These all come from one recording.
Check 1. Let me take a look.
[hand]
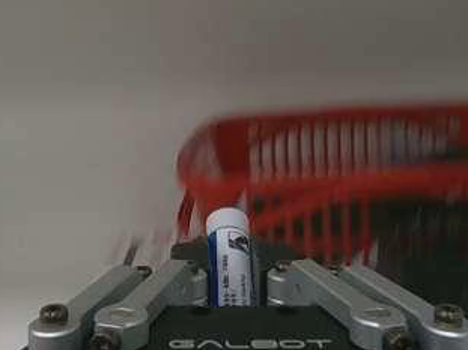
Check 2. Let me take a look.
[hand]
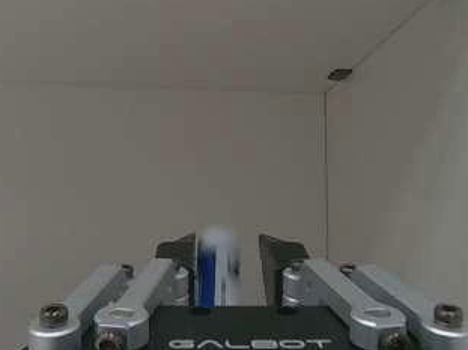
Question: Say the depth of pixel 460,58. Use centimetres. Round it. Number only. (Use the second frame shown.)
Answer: 23

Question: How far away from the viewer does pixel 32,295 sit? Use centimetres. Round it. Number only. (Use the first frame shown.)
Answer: 47

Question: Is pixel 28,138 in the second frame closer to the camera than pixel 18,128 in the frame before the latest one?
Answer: Yep.

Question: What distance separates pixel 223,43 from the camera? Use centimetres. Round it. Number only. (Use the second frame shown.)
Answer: 32

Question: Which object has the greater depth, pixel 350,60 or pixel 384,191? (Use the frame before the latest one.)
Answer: pixel 350,60

